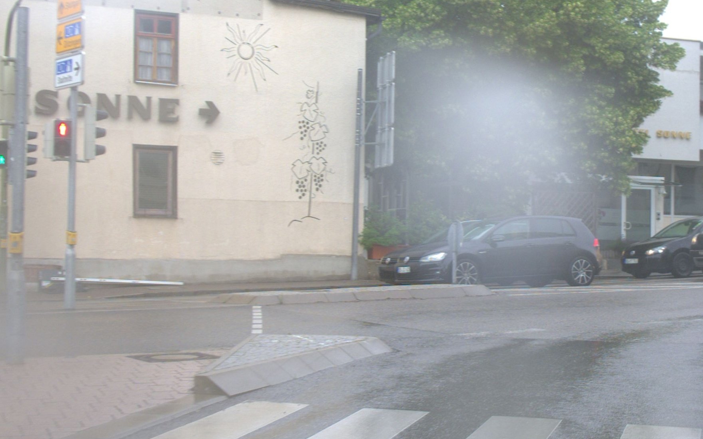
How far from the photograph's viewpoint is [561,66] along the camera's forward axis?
117 feet

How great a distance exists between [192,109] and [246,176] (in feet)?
6.53

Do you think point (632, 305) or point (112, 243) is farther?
point (112, 243)

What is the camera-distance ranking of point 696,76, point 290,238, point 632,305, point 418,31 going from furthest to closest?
point 696,76 > point 418,31 > point 290,238 > point 632,305

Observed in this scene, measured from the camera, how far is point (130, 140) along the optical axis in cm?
3080

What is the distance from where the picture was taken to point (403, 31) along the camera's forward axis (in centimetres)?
3445

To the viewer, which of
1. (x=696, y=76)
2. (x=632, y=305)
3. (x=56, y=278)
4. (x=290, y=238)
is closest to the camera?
(x=632, y=305)

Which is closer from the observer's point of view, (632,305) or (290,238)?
(632,305)

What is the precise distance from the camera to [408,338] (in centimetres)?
1542

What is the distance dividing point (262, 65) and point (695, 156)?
18.4 metres

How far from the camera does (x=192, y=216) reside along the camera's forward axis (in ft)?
103

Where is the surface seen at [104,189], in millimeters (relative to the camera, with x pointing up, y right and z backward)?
(664, -5511, -30537)

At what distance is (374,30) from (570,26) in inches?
213

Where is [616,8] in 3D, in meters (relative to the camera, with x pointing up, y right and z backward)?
(5.59, 7.07, -36.55)

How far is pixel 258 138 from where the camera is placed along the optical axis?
32.1 metres

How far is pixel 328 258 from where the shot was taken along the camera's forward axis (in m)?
32.7

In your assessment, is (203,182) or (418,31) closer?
(203,182)

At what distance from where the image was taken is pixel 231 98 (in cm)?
3190

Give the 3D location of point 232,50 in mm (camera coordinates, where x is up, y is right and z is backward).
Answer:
(3914, -2776, -31864)

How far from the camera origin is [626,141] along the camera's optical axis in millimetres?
34984

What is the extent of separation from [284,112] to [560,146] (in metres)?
7.61

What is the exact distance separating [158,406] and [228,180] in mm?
21980

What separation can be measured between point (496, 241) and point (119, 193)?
9.29m
